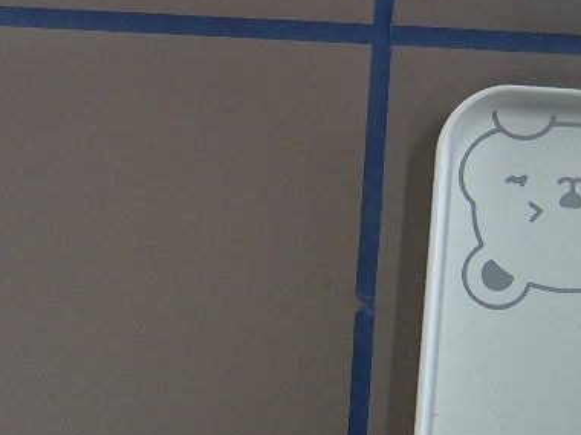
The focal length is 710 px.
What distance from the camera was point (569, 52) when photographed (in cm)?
36.7

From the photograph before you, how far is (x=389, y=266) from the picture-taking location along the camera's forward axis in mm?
365

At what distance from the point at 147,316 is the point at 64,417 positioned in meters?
0.068

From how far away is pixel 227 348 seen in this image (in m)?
0.362

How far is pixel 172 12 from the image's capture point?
35.8cm

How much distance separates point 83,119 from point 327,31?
0.131 meters

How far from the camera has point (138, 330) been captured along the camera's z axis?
0.360 m

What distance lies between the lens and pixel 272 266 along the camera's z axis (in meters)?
0.362

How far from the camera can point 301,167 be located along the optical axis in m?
0.362

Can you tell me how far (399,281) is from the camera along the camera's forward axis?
0.365m

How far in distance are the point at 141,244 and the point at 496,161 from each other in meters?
0.184

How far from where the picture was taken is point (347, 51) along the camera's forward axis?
362 millimetres

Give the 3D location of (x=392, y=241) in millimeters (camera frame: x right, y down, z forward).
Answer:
(51, 13, 365)

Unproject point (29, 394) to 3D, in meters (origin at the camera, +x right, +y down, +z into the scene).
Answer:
(-0.135, 0.092, 0.358)

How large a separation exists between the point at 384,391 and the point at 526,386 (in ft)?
0.235

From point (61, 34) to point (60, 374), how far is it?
174 millimetres

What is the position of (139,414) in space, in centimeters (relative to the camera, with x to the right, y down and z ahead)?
(-7.8, 10.2, 36.1)

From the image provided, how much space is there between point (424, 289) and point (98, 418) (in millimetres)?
180
